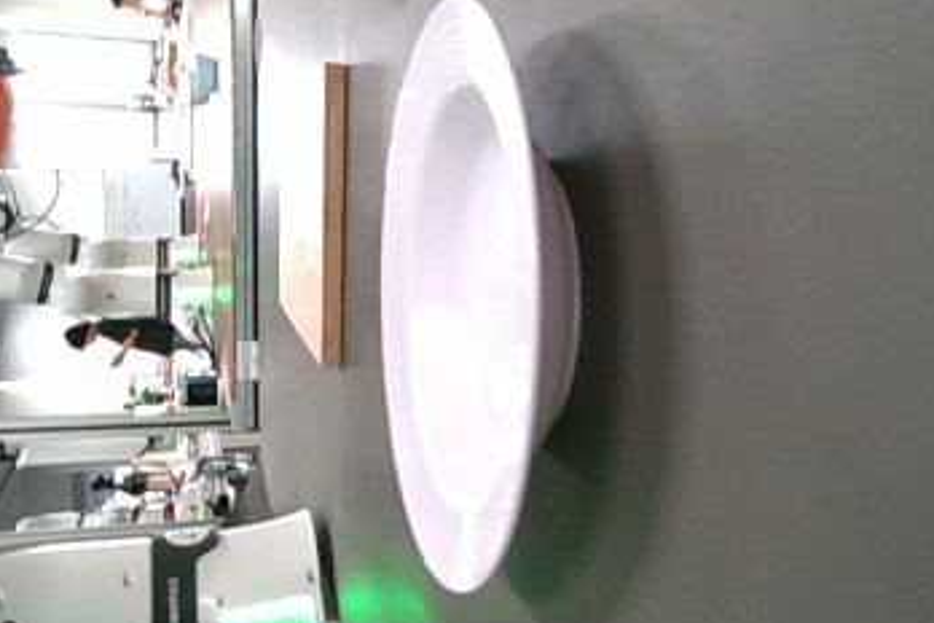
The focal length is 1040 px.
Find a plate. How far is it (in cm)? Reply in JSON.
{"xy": [476, 294], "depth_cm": 42.6}
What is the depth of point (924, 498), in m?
0.196
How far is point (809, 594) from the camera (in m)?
0.232
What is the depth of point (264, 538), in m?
0.932
